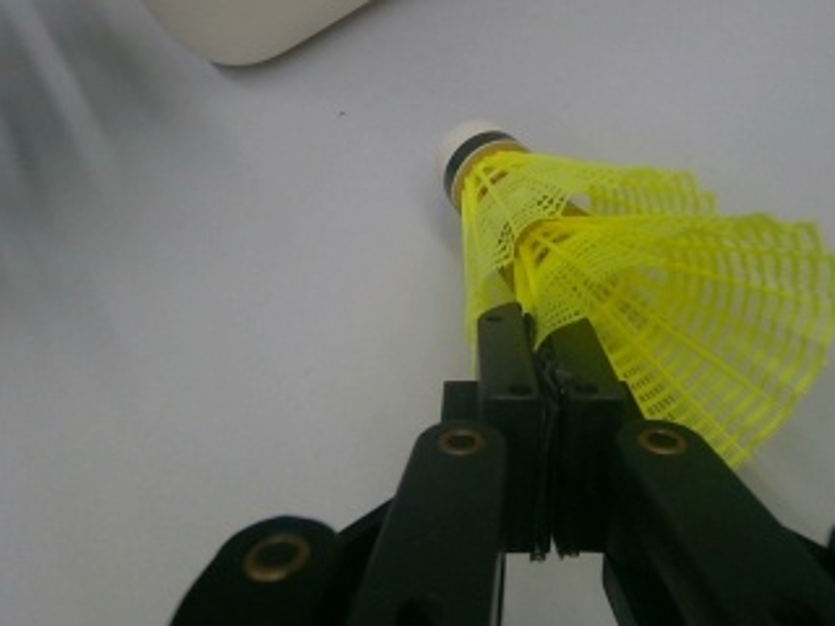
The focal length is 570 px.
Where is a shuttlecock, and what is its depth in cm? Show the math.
Pixel: (609, 280)
Edge pixels: (459, 218), (822, 364)
Size in pixels = √((822 - 459)² + (364 - 218)²) = 391 px
Actual size ≈ 9.9 cm
Distance = focal length · actual size / size in pixels = 570 · 9.9 / 391 = 14.4 cm
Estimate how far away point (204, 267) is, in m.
0.189
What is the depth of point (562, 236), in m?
0.126
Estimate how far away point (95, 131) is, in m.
0.224
